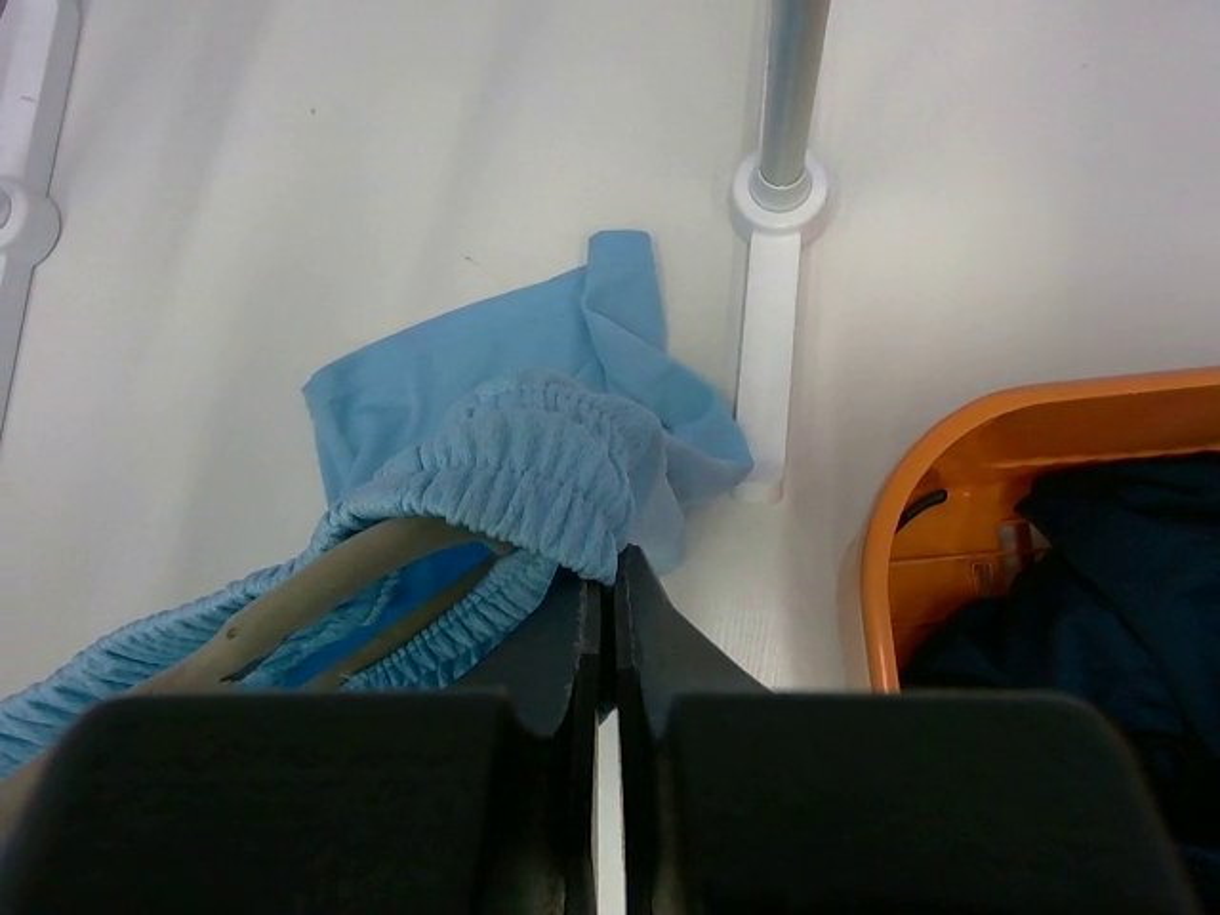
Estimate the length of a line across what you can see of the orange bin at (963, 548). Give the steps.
Physical size ≈ 13.3 cm
Opposite edges: (862, 598), (1162, 373)
Size in the image = √((1162 − 862)² + (598 − 373)²) = 375 px
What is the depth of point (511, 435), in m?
0.136
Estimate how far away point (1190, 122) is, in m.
0.445
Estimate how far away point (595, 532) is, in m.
0.129
